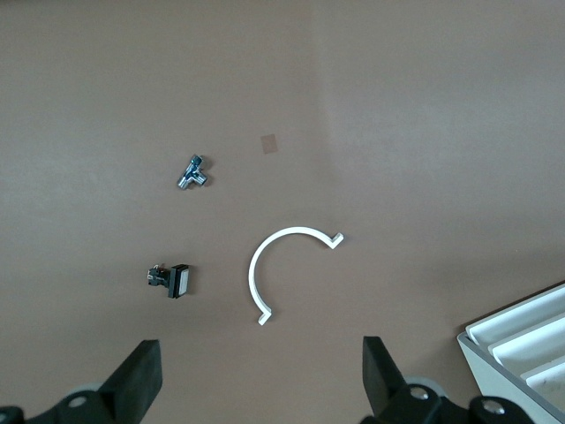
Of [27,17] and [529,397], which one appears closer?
[529,397]

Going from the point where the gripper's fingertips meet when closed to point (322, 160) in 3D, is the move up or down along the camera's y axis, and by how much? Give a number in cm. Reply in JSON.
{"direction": "up", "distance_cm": 15.3}

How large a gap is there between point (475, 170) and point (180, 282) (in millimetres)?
518

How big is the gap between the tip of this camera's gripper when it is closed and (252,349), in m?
0.449

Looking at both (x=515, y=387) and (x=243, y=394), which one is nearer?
(x=515, y=387)

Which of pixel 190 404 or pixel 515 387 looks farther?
pixel 190 404

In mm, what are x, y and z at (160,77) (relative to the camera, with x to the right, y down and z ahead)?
(-203, -225, 552)

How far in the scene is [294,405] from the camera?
0.586m

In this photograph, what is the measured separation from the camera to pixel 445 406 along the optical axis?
0.334 ft

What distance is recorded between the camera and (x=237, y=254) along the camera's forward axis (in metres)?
0.570

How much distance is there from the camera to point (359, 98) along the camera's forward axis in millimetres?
558

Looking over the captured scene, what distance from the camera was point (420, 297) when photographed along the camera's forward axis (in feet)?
1.895

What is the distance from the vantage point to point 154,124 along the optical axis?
556 millimetres

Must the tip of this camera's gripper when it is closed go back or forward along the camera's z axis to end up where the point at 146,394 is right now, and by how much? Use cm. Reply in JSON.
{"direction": "back", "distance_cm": 2.8}

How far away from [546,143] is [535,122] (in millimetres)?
40

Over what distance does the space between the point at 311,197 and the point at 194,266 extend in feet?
0.739

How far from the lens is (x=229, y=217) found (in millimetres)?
567

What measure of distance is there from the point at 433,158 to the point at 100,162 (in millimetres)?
549

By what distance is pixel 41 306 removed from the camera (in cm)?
57.1

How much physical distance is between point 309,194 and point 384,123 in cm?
17.0

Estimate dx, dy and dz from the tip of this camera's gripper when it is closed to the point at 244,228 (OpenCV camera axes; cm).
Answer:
(-5.6, -4.2, 40.4)

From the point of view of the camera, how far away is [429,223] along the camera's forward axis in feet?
1.873

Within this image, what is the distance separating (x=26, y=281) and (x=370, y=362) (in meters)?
0.639

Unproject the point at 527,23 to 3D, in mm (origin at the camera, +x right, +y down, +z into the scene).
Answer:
(395, -313, 554)

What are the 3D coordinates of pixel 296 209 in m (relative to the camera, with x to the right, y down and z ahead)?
(0.018, -0.010, 0.567)
